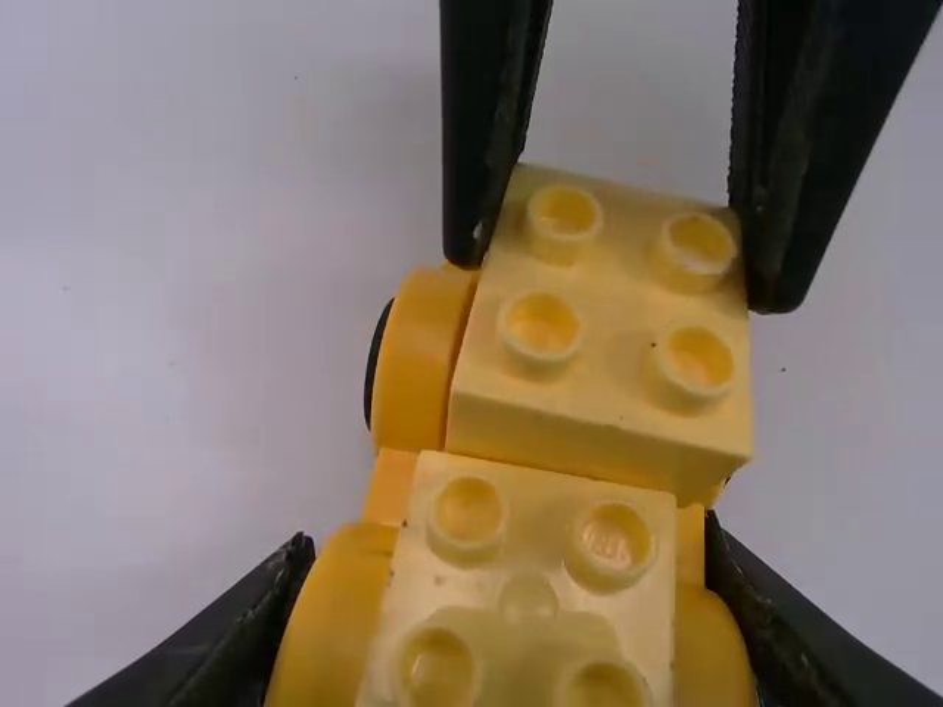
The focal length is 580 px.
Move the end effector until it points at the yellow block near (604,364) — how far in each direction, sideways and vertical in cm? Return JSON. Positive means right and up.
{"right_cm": 1.3, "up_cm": 4.4}
